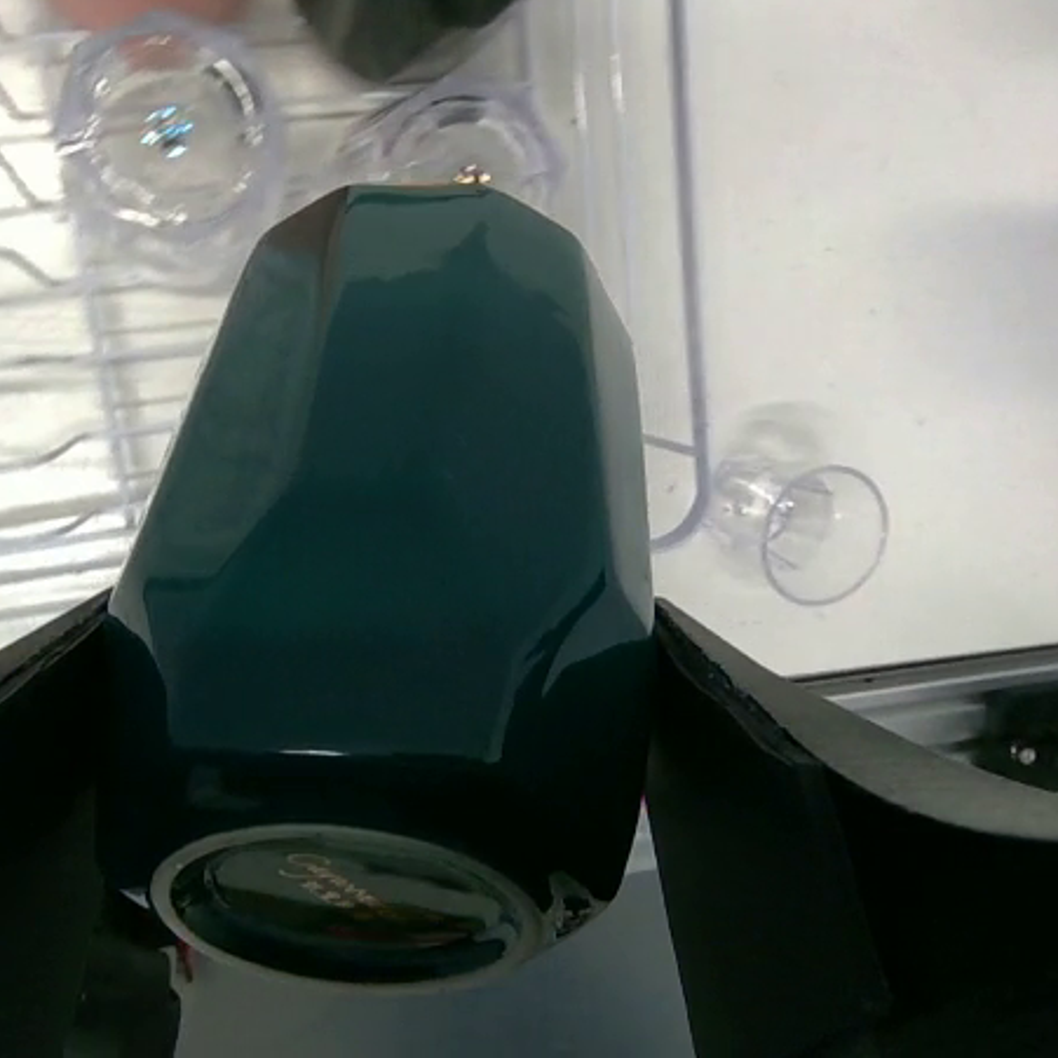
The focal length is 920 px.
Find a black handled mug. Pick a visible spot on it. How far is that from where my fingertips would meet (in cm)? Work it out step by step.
Where the fingertips would meet: pixel (389, 610), depth ≈ 14.9 cm
Black handled mug: pixel (378, 634), depth ≈ 10.0 cm
Forward = object depth − fingertip depth = 10.0 − 14.9 = -4.9 cm
Right of the fingertips ≈ 0.1 cm
Down from the fingertips ≈ -0.3 cm
Total distance = √(forward² + right² + down²) = √((-4.9)² + 0.1² + (-0.3)²) = 4.9 cm
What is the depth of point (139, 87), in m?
0.265
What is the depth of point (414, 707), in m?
0.096
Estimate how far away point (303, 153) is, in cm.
38.3
